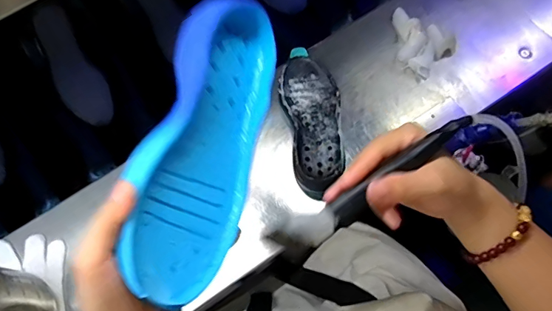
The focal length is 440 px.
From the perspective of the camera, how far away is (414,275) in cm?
52.4

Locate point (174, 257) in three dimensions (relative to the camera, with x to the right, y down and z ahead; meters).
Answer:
(-0.068, 0.068, 0.297)

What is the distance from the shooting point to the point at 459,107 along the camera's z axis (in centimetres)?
65.2

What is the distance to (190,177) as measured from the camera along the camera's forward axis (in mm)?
322

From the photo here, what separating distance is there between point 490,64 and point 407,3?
16.4 centimetres

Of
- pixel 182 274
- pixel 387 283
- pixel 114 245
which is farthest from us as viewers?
pixel 387 283

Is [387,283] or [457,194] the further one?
[387,283]

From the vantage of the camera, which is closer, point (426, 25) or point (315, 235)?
point (315, 235)

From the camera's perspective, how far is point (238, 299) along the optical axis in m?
0.668

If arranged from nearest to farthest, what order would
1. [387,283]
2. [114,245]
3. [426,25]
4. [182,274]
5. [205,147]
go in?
[114,245]
[182,274]
[205,147]
[387,283]
[426,25]

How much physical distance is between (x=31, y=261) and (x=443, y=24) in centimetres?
70.1

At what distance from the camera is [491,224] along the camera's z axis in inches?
13.42

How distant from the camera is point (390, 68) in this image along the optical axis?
0.683 m

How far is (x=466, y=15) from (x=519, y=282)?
484 mm

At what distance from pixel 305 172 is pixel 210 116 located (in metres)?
0.286

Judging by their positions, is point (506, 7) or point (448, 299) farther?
point (506, 7)

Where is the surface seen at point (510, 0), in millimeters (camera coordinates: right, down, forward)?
(385, -255, 723)

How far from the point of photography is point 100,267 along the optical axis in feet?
0.859

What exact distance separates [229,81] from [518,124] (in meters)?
0.337

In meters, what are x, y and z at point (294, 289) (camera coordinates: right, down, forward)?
(0.027, 0.193, 0.636)

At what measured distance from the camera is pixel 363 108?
2.165ft

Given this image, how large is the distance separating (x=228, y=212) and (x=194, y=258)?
0.045m

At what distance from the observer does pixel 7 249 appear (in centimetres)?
61.2
